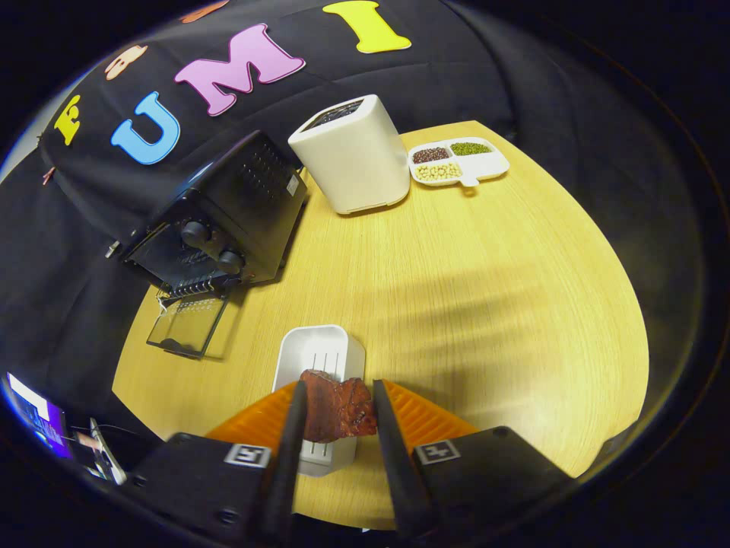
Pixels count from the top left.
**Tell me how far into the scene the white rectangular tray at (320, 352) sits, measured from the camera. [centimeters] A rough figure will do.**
24

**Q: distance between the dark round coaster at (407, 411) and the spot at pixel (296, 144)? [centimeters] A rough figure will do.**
not in this picture

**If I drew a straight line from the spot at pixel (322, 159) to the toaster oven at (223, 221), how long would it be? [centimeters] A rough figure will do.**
15

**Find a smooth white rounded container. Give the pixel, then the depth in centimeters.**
(355, 157), 28 cm

